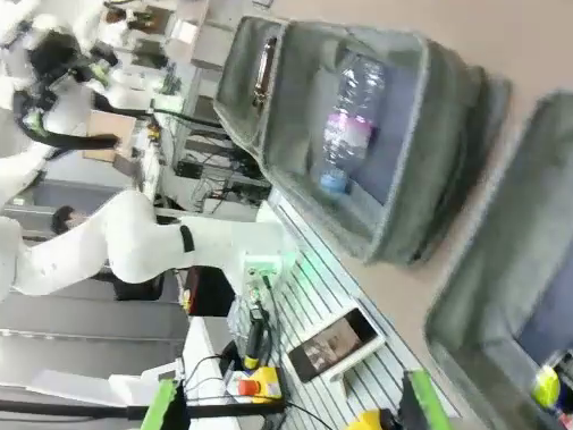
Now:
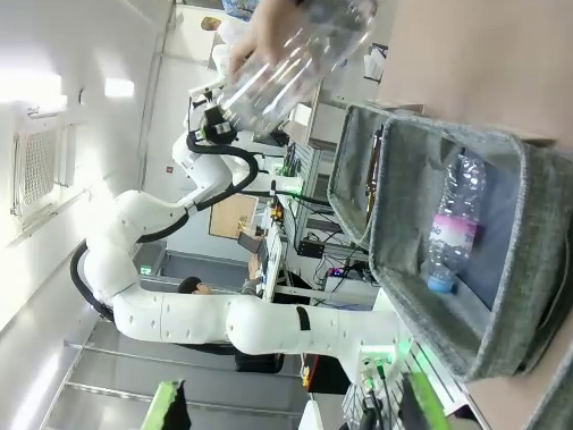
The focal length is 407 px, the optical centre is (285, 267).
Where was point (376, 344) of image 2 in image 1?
[260, 254]
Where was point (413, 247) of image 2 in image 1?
[303, 150]
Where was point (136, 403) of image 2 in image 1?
[20, 340]
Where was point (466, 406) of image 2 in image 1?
[355, 308]
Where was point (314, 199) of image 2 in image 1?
[194, 118]
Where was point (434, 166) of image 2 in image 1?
[327, 70]
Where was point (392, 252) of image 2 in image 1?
[282, 152]
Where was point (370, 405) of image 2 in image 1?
[257, 316]
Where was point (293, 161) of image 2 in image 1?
[173, 80]
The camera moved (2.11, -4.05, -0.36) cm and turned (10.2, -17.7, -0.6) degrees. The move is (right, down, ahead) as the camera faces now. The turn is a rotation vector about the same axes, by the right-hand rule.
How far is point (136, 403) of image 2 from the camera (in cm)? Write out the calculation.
Match in image 1: (20, 340)
Lens distortion: too large to triangulate
Estimated depth: about 337.5 cm
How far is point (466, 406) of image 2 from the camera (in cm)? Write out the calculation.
Match in image 1: (355, 308)
Lens distortion: too large to triangulate
Estimated depth: about 60.3 cm
